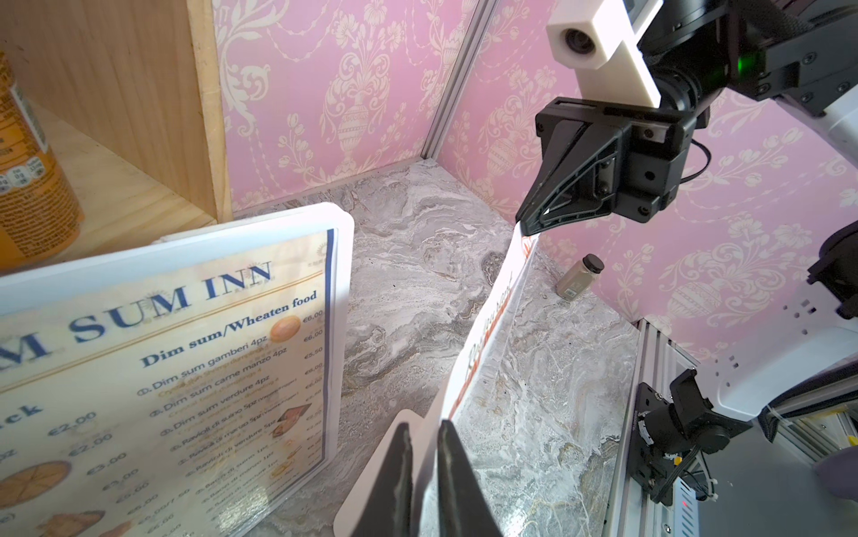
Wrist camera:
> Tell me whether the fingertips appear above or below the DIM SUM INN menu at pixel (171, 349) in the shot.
Below.
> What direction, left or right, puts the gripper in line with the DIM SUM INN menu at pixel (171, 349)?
Left.
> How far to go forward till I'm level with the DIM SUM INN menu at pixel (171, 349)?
46 millimetres.
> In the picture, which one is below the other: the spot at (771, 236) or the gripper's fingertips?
The gripper's fingertips.
